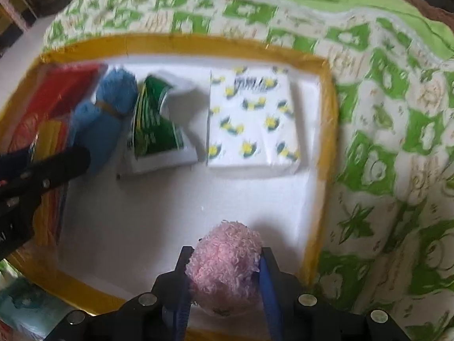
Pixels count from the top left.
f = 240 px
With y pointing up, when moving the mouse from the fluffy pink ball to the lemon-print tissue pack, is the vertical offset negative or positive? Positive
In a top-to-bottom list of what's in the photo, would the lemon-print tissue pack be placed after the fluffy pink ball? No
